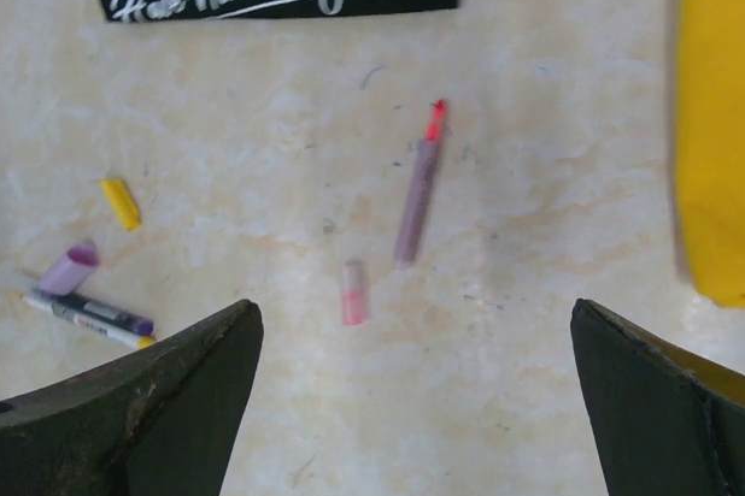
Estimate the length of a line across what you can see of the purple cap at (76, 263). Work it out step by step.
Real size ~ 4.7 cm
Endpoints: (48, 292), (94, 246)
Apparent size = sqrt((94 - 48)**2 + (292 - 246)**2) = 65 px
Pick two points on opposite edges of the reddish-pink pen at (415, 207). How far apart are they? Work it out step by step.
Real size ~ 10.5 cm
Endpoints: (402, 268), (440, 100)
Apparent size = sqrt((440 - 402)**2 + (268 - 100)**2) = 172 px
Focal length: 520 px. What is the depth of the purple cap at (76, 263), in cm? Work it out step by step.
Depth = focal length * real size / apparent size = 520 * 4.7 / 65 = 37.6 cm
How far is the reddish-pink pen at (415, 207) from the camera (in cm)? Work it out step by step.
Depth = focal length * real size / apparent size = 520 * 10.5 / 172 = 31.7 cm
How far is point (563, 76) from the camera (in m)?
0.299
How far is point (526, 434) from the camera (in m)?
0.317
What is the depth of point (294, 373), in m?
0.360
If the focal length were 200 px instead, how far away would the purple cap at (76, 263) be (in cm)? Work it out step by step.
Depth = focal length * real size / apparent size = 200 * 4.7 / 65 = 14.5 cm
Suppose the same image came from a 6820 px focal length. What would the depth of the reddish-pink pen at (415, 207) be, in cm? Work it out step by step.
Depth = focal length * real size / apparent size = 6820 * 10.5 / 172 = 416.3 cm
